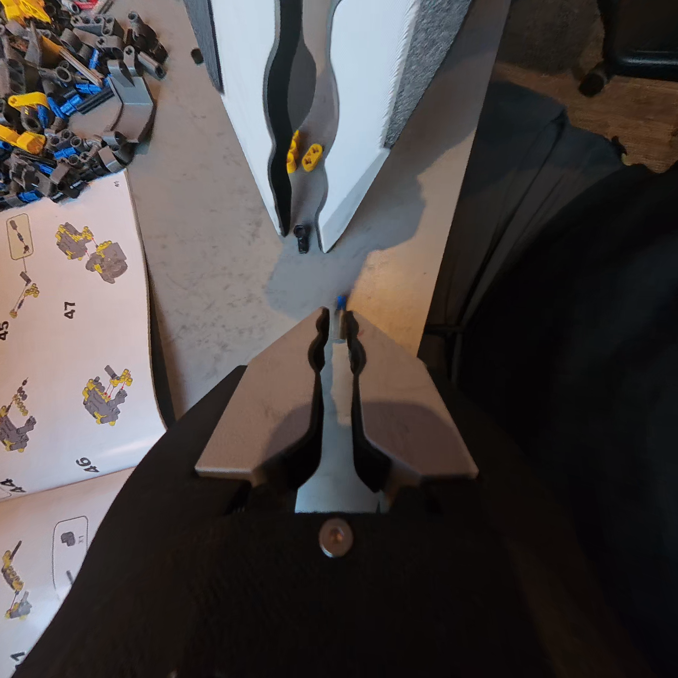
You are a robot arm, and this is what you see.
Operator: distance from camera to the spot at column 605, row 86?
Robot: 82.7 centimeters.
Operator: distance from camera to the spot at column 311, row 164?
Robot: 16.6 centimeters.
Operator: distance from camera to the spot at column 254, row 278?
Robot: 16.8 centimeters.
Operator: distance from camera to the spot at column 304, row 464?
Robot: 7.2 centimeters.
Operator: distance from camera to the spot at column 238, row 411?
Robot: 7.9 centimeters.
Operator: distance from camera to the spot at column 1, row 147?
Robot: 18.9 centimeters.
